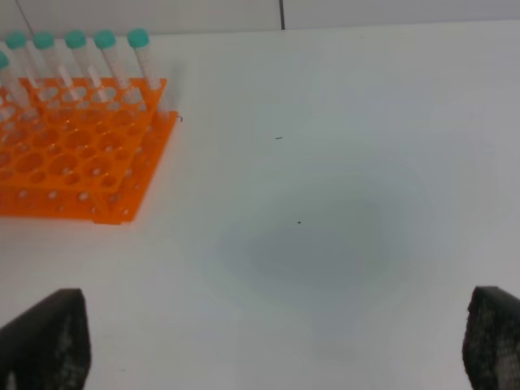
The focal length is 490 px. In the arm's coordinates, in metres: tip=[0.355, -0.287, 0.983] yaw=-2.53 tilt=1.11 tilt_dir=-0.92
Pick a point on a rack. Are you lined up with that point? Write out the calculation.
Rack: at (74, 162)
Spot straight below the gripper: below the picture
Gap right in the picture ≈ -0.202 m
Gap up in the picture ≈ 0.290 m
Picture right, in the arm's axes = (cos(yaw), sin(yaw)) = (cos(-2.53), sin(-2.53)) = (-0.819, -0.574)
Picture up, in the arm's axes = (-sin(yaw), cos(yaw)) = (0.574, -0.819)
Move = gap right · picture right + gap up · picture up = -0.202 · (-0.819, -0.574) + 0.290 · (0.574, -0.819) = (0.332, -0.122) m
New position = tip + move = (0.355, -0.287) + (0.332, -0.122) = (0.687, -0.409) m
Length of the move = √(0.332² + (-0.122)²) = 0.354 m
Lined up (within 0.02 m)? 0.354 ≥ 0.02, so no
